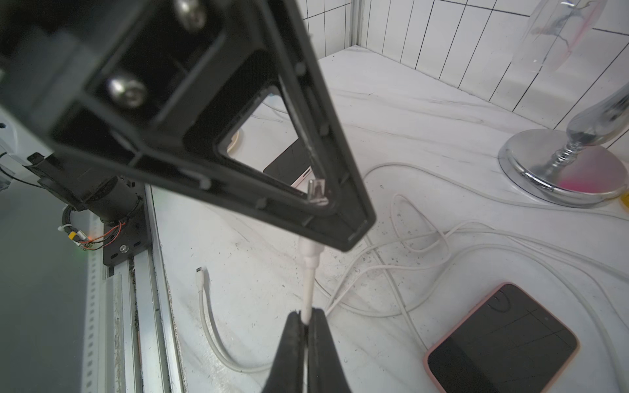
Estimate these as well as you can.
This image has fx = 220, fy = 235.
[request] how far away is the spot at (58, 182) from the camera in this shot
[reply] 301 mm
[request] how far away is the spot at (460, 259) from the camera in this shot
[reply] 295 mm
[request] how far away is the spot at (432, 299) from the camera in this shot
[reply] 270 mm
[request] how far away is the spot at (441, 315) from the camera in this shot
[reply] 259 mm
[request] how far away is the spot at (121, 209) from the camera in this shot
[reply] 376 mm
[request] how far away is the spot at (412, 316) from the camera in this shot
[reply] 263 mm
